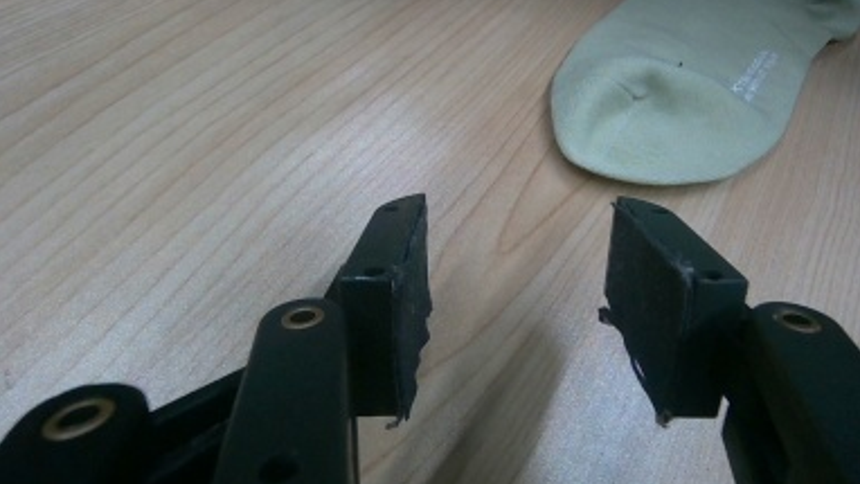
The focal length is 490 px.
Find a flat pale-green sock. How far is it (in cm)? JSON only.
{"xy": [701, 86], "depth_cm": 16.0}
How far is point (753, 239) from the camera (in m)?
0.146
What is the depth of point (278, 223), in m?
0.121
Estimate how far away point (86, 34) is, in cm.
14.2
